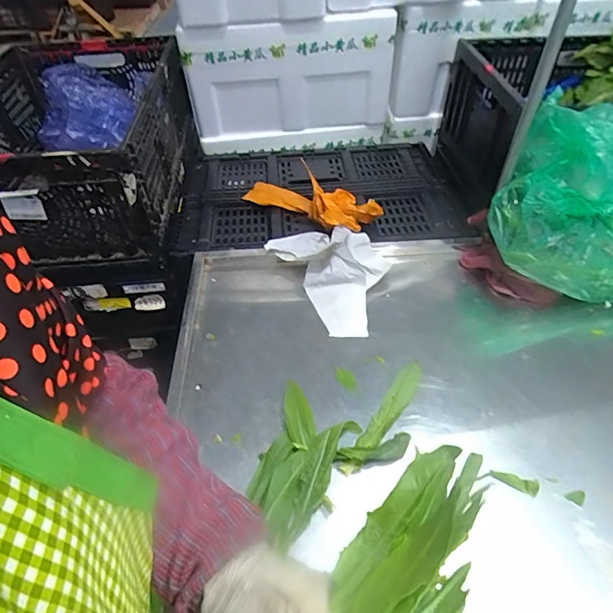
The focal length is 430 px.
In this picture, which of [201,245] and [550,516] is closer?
[550,516]

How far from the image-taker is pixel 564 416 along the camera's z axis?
1.867ft

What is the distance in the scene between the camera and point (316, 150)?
1.09m

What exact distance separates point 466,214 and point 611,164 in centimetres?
28.5

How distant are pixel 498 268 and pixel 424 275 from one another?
122 millimetres

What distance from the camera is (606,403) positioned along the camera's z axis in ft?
1.91

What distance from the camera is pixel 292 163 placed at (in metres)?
1.05

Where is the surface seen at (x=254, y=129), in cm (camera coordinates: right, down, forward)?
(-12.7, -43.6, 105.9)

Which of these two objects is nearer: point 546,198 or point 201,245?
point 546,198

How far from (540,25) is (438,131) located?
0.30 metres

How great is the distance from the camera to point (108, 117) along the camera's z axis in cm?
90.8

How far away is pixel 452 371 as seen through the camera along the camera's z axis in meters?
0.63

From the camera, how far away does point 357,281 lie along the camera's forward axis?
0.72 m

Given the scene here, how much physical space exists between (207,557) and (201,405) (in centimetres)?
29.7

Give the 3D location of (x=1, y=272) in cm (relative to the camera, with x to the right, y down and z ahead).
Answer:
(-14.6, -1.6, 20.7)

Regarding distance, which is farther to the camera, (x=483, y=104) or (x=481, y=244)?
(x=483, y=104)

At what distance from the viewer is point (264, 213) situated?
3.014 ft

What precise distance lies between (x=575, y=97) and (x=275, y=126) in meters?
0.69

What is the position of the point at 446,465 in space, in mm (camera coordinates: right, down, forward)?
(111, 126, 340)

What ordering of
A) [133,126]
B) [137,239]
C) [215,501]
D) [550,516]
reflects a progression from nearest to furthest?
1. [215,501]
2. [550,516]
3. [133,126]
4. [137,239]

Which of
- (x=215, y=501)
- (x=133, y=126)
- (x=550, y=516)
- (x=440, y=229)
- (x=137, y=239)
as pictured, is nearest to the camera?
(x=215, y=501)

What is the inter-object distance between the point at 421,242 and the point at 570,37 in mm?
703

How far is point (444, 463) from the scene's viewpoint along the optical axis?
340 mm
